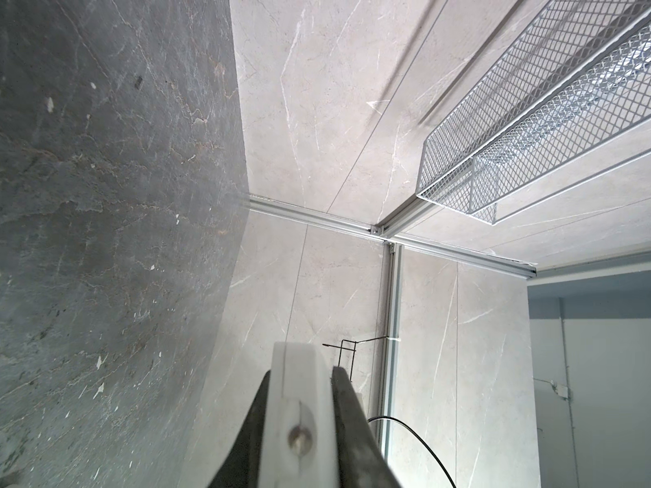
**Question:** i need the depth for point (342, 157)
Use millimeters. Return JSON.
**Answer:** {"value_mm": 558}

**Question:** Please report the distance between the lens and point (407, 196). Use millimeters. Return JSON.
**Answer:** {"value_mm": 666}

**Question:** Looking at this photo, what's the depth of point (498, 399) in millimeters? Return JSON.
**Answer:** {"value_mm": 854}

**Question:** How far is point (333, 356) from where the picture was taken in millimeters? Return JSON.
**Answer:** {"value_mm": 778}

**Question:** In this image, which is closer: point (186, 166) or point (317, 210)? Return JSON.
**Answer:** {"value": "point (186, 166)"}

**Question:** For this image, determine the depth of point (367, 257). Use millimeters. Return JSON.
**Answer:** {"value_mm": 871}

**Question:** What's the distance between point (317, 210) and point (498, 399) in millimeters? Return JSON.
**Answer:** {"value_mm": 739}

